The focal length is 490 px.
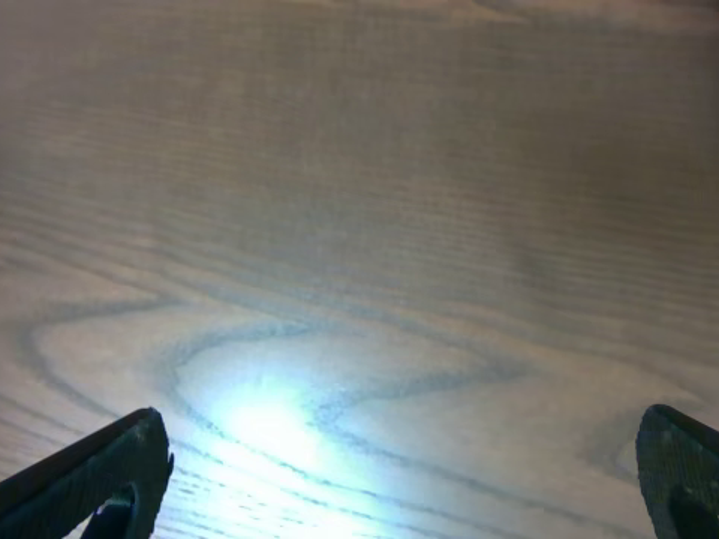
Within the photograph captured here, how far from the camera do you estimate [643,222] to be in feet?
0.76

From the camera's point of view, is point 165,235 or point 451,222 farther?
point 165,235

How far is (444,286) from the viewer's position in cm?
24.9

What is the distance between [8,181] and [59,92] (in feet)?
0.21

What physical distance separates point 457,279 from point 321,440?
11.1 centimetres

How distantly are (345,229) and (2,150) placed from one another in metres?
0.22

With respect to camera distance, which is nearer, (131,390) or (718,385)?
(718,385)

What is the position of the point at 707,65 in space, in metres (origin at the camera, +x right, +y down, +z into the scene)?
(0.174, -0.103, 0.228)

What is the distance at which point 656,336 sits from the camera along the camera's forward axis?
226 millimetres

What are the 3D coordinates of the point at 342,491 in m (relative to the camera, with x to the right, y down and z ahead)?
(-0.008, 0.116, 0.254)

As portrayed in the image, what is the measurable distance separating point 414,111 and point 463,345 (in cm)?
12.6

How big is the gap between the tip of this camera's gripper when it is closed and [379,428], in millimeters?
164

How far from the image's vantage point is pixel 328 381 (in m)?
0.26

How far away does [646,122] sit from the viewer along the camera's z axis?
233 millimetres

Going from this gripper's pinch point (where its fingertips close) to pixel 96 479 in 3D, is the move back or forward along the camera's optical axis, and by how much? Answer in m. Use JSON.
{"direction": "back", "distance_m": 0.018}

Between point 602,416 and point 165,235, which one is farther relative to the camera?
point 165,235

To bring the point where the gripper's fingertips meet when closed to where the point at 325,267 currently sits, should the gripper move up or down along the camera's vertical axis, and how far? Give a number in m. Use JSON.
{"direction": "up", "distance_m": 0.036}

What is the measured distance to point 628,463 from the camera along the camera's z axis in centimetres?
22.5

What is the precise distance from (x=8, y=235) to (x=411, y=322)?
0.815 feet

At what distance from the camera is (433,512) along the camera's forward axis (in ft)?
0.80

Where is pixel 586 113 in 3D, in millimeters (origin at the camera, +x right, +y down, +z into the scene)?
(116, -80, 239)

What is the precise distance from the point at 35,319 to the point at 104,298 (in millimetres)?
46

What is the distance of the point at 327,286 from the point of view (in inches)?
10.32

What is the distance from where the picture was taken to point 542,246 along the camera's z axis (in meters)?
0.24

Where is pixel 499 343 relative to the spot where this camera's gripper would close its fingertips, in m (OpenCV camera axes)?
(0.064, 0.003, 0.147)
